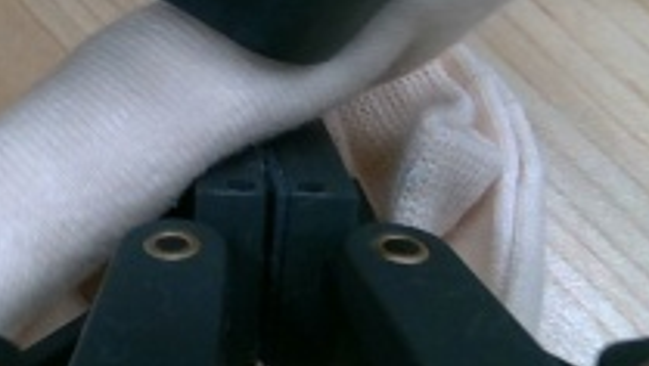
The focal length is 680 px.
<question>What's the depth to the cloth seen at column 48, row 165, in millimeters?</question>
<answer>70</answer>
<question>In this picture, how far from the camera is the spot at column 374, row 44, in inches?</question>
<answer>2.9</answer>
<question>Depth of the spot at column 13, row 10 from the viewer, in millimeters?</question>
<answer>124</answer>
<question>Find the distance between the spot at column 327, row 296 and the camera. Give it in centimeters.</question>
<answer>7.6</answer>
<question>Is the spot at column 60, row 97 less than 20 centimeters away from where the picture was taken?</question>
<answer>yes</answer>
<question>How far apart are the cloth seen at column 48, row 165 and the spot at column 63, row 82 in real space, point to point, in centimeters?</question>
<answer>1.0</answer>
